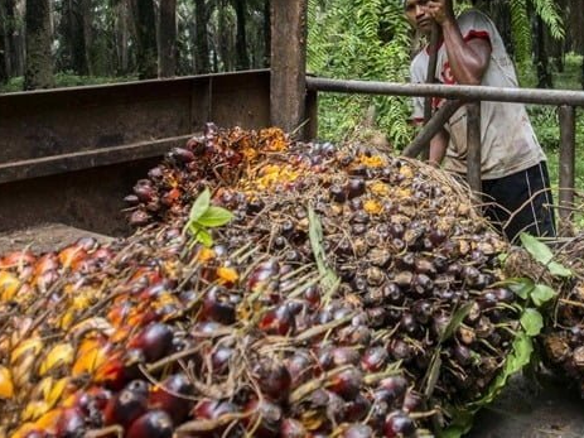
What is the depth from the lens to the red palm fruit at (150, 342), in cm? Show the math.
Edge pixels: (140, 353), (172, 327)
Real size parallel to the image plane ≈ 5.3 cm
Apparent size = sqrt((172 - 140)^2 + (353 - 327)^2) = 41 px
Focal length ≈ 810 px
Depth = focal length * real size / apparent size = 810 * 5.3 / 41 = 104.7 cm
